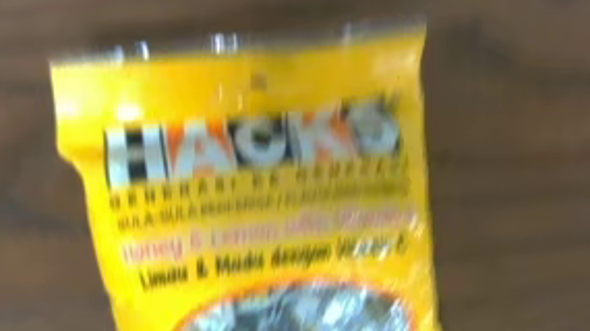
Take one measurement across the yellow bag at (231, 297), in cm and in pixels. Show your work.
Real size ≈ 9.7 cm
Opposite edges: (113, 314), (431, 270)
Size in pixels = √((431 - 113)² + (314 - 270)²) = 321 px
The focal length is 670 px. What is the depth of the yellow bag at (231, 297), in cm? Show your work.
Depth = focal length × real size / size in pixels = 670 × 9.7 / 321 = 20.2 cm
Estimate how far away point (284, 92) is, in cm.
20.3
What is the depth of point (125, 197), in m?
0.19
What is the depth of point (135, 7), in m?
0.23
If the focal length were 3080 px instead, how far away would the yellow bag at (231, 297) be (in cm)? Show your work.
Depth = focal length × real size / size in pixels = 3080 × 9.7 / 321 = 93.1 cm
